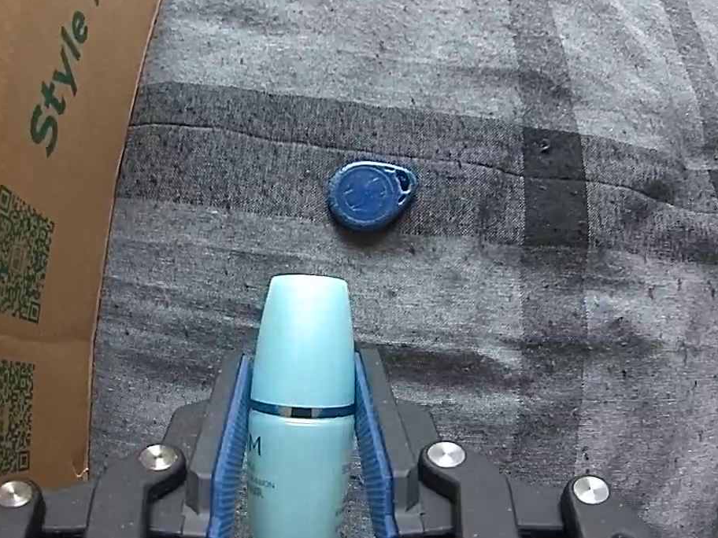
For a loop over y counting up from 0 in top-left-origin pixel coordinates, which is reached first, the blue key fob or the pale turquoise bottle located at (303, 434)? the blue key fob
Using the usual image convention with the origin at the top-left corner, which has a smaller row index: the blue key fob or the pale turquoise bottle located at (303, 434)? the blue key fob
If a cord tied at the lens exactly reached the pale turquoise bottle located at (303, 434), would it be too short for the blue key fob? yes
